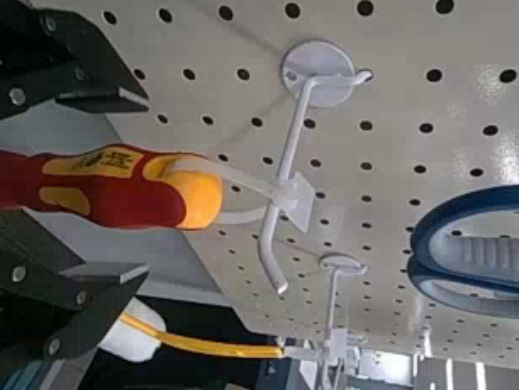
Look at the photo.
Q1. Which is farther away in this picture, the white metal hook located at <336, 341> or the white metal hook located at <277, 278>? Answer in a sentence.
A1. The white metal hook located at <336, 341> is the farther one.

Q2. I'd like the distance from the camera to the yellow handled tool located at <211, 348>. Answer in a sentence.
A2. It's 10 inches away.

